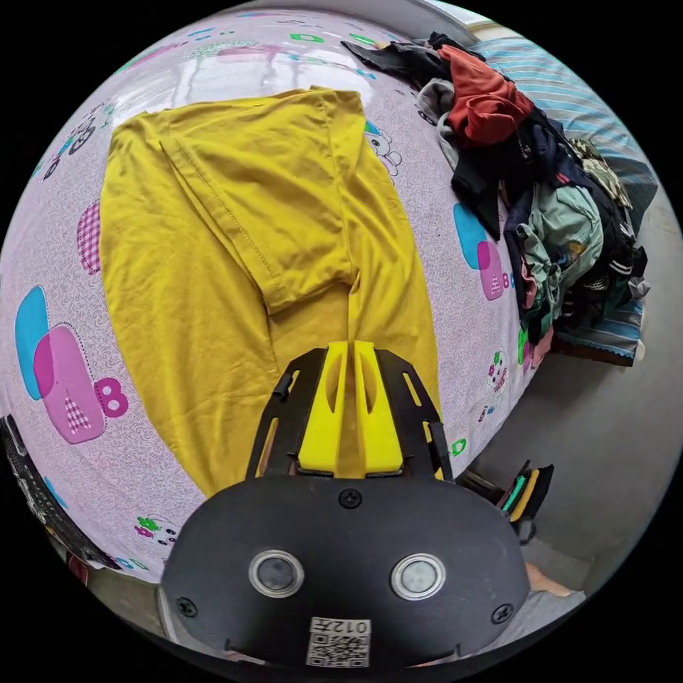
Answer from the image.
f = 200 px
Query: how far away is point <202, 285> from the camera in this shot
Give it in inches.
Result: 4.8 in
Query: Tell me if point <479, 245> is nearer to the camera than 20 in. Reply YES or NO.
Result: YES
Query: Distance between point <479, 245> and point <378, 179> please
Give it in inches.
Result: 9.3 in
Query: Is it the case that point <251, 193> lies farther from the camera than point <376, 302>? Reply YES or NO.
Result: NO
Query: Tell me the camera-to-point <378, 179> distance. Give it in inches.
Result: 6.6 in
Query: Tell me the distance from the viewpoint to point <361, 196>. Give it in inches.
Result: 6.5 in
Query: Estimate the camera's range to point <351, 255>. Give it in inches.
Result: 6.7 in
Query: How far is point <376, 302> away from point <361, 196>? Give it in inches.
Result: 4.3 in
